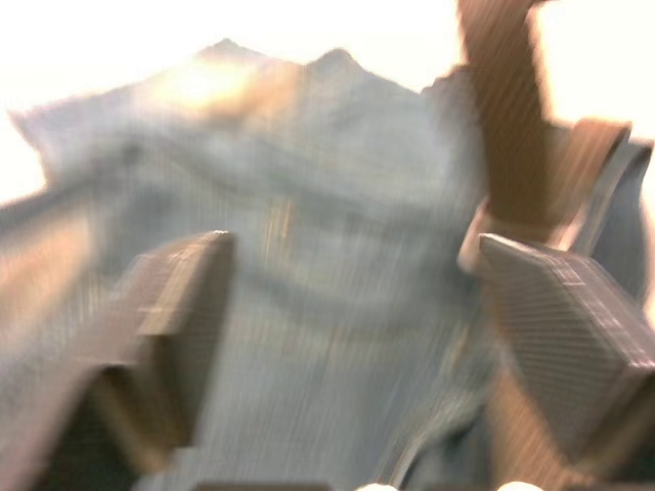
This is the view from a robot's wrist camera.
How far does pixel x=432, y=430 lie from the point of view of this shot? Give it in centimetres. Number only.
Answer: 15.8
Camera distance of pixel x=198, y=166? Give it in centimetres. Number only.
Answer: 26.6
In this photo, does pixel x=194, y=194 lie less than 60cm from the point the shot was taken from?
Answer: yep
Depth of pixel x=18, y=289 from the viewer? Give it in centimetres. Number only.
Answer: 20.1
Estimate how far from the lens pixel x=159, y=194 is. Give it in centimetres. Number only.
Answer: 24.8
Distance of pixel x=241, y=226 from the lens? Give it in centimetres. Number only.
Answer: 23.4
